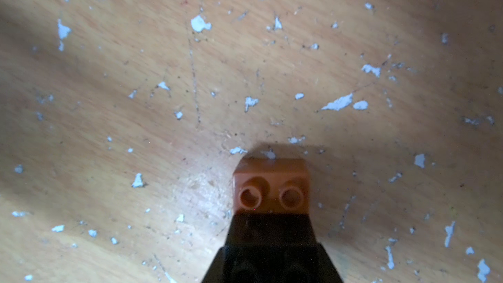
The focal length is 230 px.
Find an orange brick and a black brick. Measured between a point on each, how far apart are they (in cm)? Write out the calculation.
Orange brick: pixel (270, 180), depth ≈ 9.1 cm
Black brick: pixel (270, 279), depth ≈ 7.4 cm
Offset in the image plane ≈ 2.6 cm
Depth offset = 9.1 - 7.4 = 1.7 cm
Total distance = sqrt(offset in the image plane^2 + depth offset^2) = sqrt(2.6^2 + 1.7^2) = 3.1 cm
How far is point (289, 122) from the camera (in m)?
0.11
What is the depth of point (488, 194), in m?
0.11
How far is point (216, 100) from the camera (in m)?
0.11
